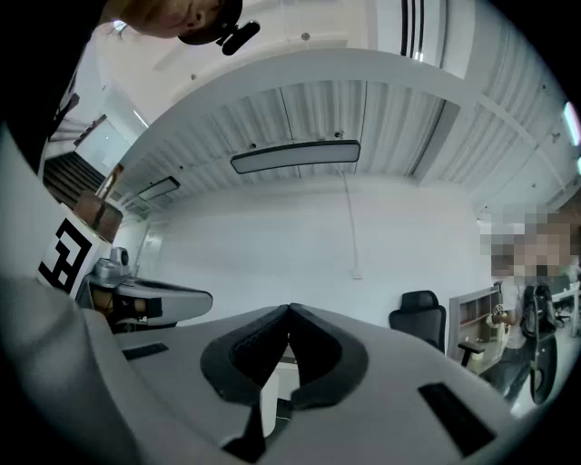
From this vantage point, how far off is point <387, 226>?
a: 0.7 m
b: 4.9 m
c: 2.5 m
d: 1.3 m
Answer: d
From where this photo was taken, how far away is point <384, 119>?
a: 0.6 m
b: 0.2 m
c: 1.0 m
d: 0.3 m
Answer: c
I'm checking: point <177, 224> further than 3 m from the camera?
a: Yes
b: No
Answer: b
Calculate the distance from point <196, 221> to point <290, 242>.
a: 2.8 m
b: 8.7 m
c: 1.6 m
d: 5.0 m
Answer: c
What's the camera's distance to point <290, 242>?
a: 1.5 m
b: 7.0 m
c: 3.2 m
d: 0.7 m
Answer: a
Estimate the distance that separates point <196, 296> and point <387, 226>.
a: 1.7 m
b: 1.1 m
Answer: a
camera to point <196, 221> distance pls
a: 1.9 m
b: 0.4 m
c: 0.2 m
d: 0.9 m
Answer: a
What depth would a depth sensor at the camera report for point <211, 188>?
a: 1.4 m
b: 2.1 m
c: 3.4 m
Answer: b
